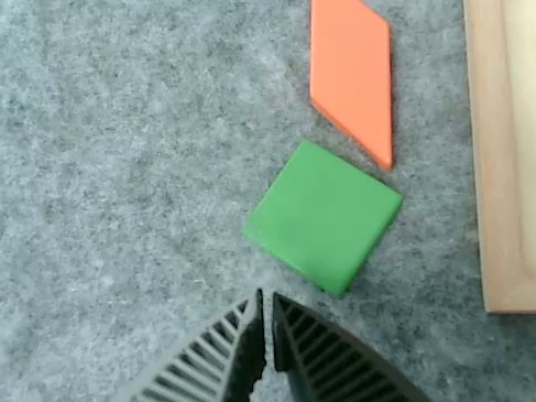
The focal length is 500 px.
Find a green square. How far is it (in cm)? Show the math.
Pixel: (324, 213)
Endpoints: (273, 183), (371, 248)
Apparent span = √((371 − 273)² + (248 − 183)²) = 118 px
Actual span ≈ 3.5 cm
Distance = focal length × actual span ÷ apparent span = 500 × 3.5 ÷ 118 = 14.8 cm
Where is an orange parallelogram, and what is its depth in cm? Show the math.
Pixel: (351, 61)
Endpoints: (310, 73), (389, 71)
Apparent span = √((389 − 310)² + (73 − 71)²) = 79 px
Actual span ≈ 2.5 cm
Distance = focal length × actual span ÷ apparent span = 500 × 2.5 ÷ 79 = 15.8 cm
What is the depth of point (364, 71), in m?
0.156
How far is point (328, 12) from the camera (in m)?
0.161
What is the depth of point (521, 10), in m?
0.162
